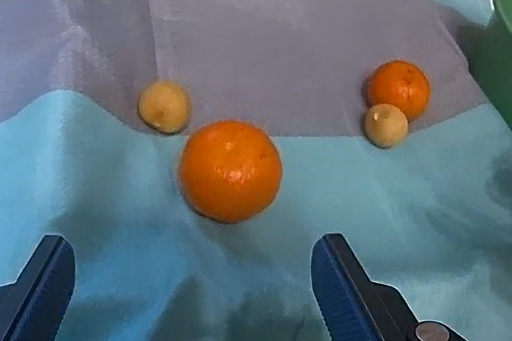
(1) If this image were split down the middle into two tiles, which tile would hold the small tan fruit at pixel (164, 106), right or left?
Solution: left
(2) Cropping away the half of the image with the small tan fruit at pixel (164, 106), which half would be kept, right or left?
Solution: right
